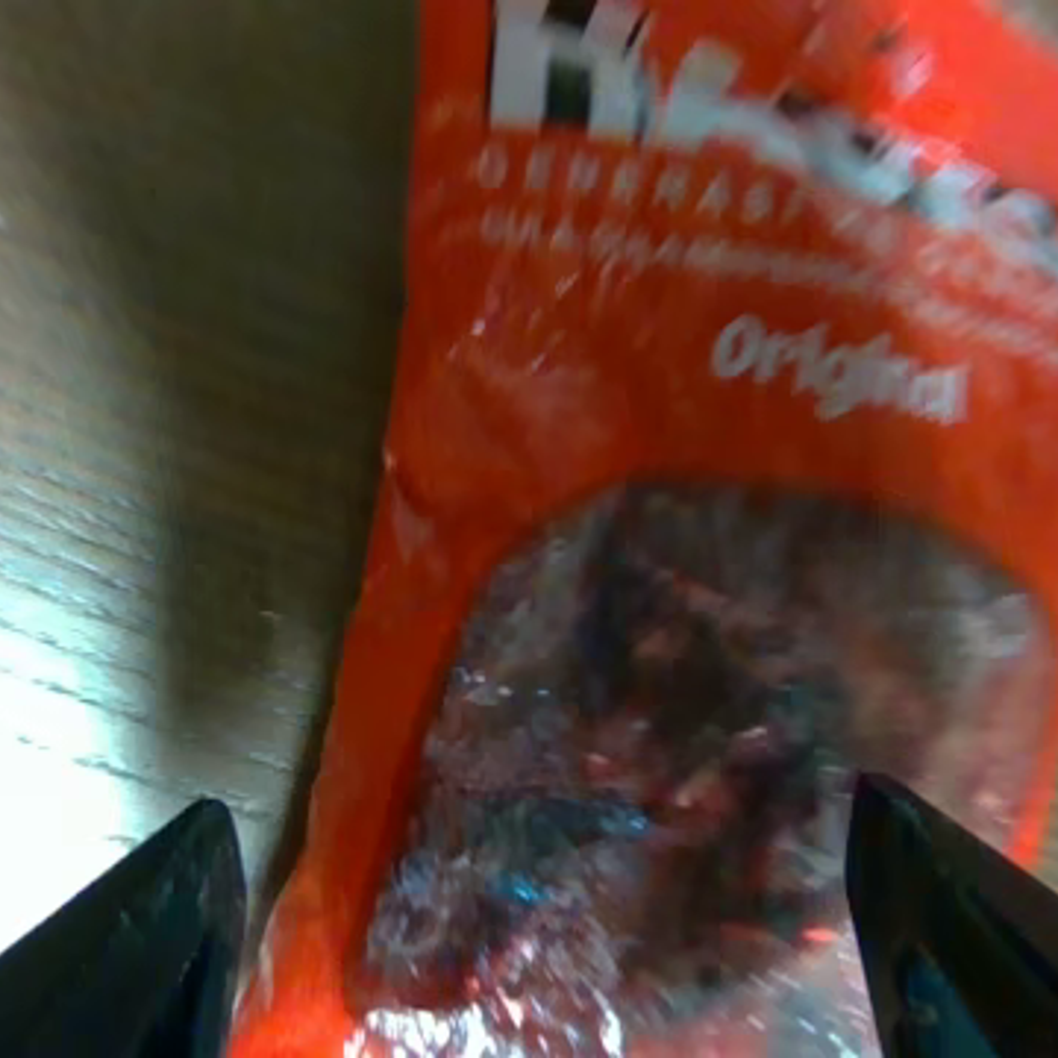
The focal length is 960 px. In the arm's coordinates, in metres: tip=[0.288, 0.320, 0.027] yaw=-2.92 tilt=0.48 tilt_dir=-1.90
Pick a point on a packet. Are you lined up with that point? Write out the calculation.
Packet: pixel (783, 218)
Where the gripper would land: (501, 846)
Offset right in the image ≈ 0.030 m
Offset up in the image ≈ 0.068 m
Image right, in the arm's axes = (cos(yaw), sin(yaw)) = (cos(-2.92), sin(-2.92)) = (-0.976, -0.220)
Image up, in the arm's axes = (-sin(yaw), cos(yaw)) = (0.220, -0.976)
Move = offset right × image right + offset up × image up = 0.030 × (-0.976, -0.220) + 0.068 × (0.220, -0.976) = (-0.014, -0.073) m
New position = tip + move = (0.288, 0.320) + (-0.014, -0.073) = (0.274, 0.247) m
Distance to move = √((-0.014)² + (-0.073)²) = 0.074 m
Lined up (within 0.02 m)? 0.074 ≥ 0.02, so no
